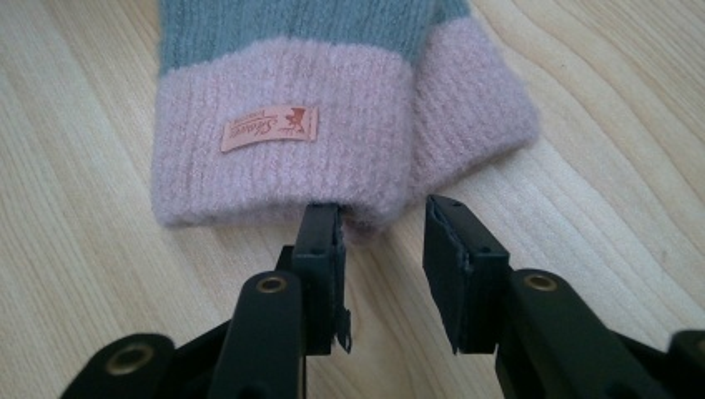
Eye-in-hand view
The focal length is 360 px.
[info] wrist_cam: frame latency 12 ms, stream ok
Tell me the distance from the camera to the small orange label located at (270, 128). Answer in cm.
about 11 cm
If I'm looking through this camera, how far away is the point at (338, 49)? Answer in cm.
about 11 cm
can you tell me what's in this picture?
two black gripper jaws are near a fuzzy teal and pink knitted pair, one with a small label, lying on a light wood-grain surface.
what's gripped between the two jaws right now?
nothing, there's an empty gap
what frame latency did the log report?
the log reported a frame latency of 12 ms.
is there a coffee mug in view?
no, no mug here
